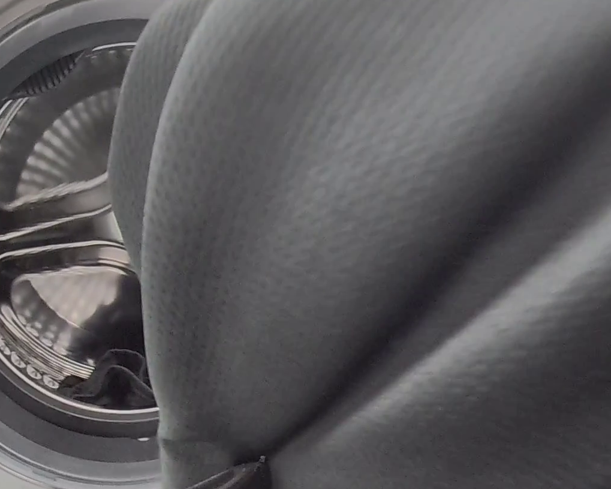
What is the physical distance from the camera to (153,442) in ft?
0.735

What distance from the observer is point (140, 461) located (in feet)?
0.640

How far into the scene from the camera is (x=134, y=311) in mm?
441

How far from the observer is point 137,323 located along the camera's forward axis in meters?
0.441
